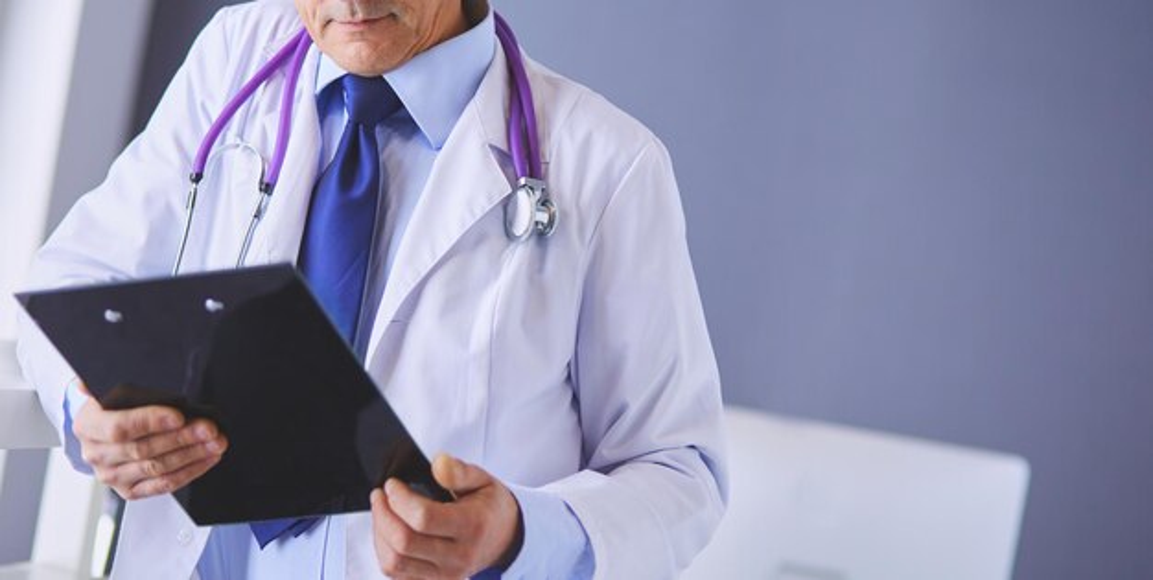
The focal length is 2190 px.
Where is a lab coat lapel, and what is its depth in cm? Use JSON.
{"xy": [450, 194], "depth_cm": 190.4}
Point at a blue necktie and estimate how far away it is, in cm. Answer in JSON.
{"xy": [343, 229], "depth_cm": 187.7}
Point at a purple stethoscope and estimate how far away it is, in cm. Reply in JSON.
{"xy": [522, 146], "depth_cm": 194.1}
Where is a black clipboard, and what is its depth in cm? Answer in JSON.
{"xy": [242, 385], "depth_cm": 159.2}
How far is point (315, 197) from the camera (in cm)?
193.3
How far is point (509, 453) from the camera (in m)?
1.88
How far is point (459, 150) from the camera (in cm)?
193.0
